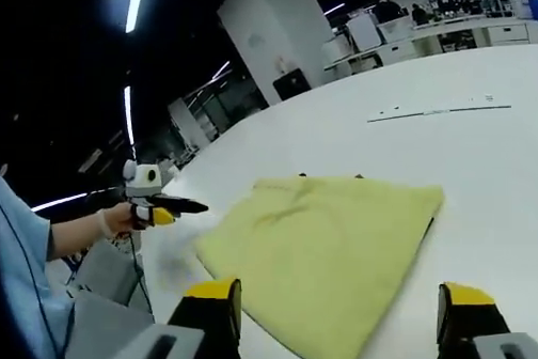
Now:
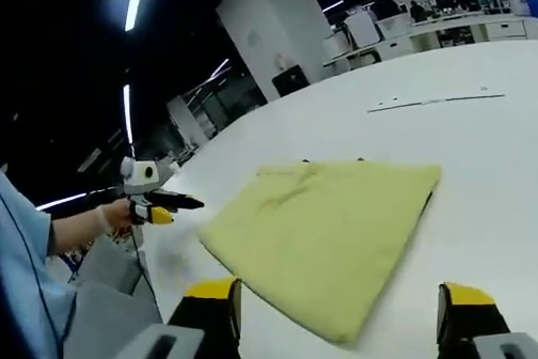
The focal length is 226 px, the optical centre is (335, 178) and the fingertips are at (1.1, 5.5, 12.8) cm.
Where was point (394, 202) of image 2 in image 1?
[393, 227]
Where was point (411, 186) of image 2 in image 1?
[411, 210]
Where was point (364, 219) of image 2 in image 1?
[362, 245]
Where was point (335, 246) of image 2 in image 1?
[331, 273]
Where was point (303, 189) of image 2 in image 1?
[299, 208]
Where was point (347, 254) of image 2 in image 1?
[343, 283]
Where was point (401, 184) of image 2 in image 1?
[401, 206]
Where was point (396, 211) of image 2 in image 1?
[395, 237]
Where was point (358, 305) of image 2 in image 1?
[352, 336]
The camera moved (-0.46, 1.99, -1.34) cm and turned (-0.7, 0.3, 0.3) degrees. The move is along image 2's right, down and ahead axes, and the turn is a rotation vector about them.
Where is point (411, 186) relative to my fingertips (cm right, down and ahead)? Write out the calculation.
In image 1: (411, 210)
Lens distortion: small
With the camera's turn undone = (411, 210) rotated by (0.7, -0.3, -0.3) degrees = (410, 207)
Disparity in y = 207 - 186 = 21 px
Pixels from centre = 207 - 178 = 29 px
Depth = (focal length * move down - pixels from centre * move ahead) / disparity = (226 * 1.99 - 29 * (-1.34)) / 21 = (449.74 - (-38.86)) / 21 = 488.6 / 21 = 23.3 cm
Right of the camera ~ 8.1 cm
Down from the camera ~ 0.8 cm
Offset = (right, down, depth) - fingertips = (8.1, 0.8, 23.3) - (1.1, 5.5, 12.8) = (7.0, -4.7, 10.5) cm
Would the fingertips close on that exact spot? no
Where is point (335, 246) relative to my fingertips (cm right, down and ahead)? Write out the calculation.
In image 1: (331, 273)
Lens distortion: too large to triangulate
Depth ~ 21.3 cm
Right of the camera ~ 0.0 cm
Down from the camera ~ 6.6 cm
Offset = (right, down, depth) - fingertips = (0.0, 6.6, 21.3) - (1.1, 5.5, 12.8) = (-1.1, 1.1, 8.5) cm
Would the fingertips close on that exact spot? no
